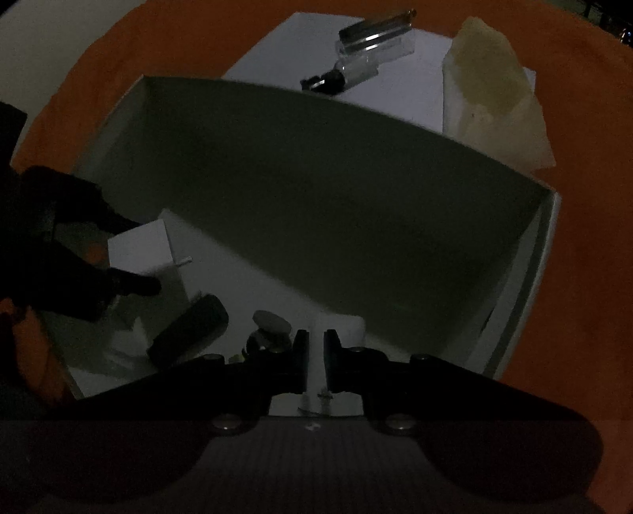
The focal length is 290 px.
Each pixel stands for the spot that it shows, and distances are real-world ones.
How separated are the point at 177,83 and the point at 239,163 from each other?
0.343ft

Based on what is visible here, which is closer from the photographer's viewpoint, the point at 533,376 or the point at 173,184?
the point at 533,376

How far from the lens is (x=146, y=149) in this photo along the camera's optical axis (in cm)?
23.7

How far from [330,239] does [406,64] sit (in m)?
0.205

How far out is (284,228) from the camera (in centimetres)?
23.9

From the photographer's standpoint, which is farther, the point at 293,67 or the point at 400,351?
the point at 293,67

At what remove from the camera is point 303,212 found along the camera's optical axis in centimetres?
23.8

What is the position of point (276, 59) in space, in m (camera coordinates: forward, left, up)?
(0.308, 0.059, 0.280)

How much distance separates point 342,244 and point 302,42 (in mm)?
307

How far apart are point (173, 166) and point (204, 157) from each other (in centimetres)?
3.6

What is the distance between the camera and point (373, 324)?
0.672 feet

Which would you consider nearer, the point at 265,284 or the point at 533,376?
the point at 533,376

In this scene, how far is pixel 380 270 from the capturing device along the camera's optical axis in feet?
0.696

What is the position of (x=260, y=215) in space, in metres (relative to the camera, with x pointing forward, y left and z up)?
(0.248, 0.053, 0.049)

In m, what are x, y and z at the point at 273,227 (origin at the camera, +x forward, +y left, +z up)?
(0.242, 0.041, 0.037)

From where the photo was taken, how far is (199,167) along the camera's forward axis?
0.938ft

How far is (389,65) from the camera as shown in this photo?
0.799ft

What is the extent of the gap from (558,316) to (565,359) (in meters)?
0.034

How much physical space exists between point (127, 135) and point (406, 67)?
28.3 centimetres

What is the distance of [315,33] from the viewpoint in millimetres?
310

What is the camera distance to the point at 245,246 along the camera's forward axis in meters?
0.245
